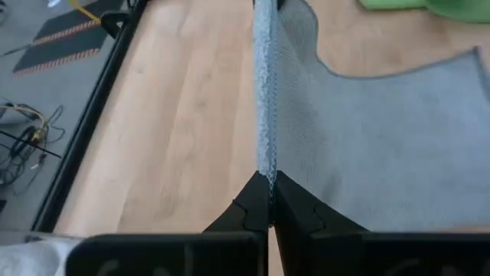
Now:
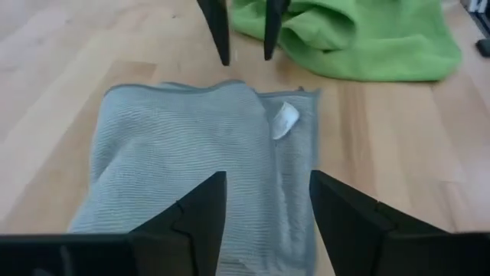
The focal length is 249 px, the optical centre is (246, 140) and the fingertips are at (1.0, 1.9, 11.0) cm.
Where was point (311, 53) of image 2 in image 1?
[465, 2]
